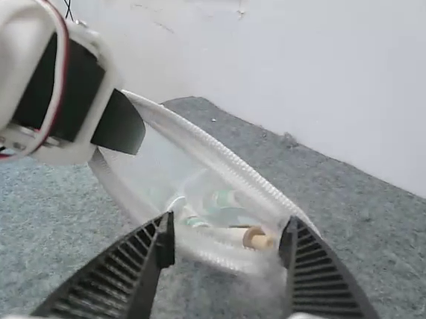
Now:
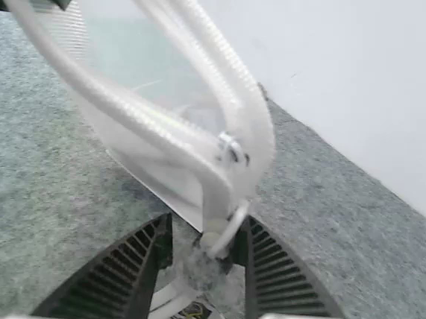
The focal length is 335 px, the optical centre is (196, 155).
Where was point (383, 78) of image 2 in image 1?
[402, 102]
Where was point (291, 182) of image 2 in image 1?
[339, 222]
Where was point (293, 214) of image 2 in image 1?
[348, 253]
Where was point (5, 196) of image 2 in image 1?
hidden
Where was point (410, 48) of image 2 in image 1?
[418, 70]
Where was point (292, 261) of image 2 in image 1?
on the gripper
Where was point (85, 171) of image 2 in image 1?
hidden
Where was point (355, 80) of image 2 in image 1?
[375, 109]
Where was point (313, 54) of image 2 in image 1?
[329, 95]
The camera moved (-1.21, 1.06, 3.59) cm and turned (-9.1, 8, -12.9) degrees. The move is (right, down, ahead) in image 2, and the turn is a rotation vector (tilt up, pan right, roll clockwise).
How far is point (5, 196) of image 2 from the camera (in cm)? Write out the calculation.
In image 1: hidden, so can't triangulate
Depth by eye ~ 24.7 cm
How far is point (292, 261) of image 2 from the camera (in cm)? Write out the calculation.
In image 1: it moves with the camera, so can't triangulate
Depth by eye ~ 10.1 cm
